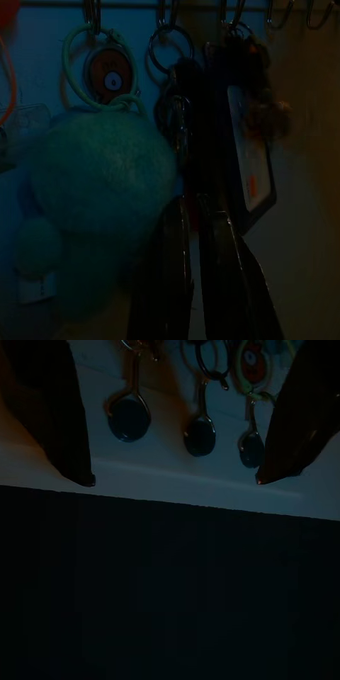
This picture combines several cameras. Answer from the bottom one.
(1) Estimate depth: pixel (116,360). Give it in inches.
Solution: About 4.7 in.
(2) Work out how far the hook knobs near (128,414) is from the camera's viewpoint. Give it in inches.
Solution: 4.8 in from the camera.
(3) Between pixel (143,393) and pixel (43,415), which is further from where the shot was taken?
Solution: That's pixel (143,393).
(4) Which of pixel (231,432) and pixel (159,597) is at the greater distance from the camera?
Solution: Pixel (231,432), it's more distant.
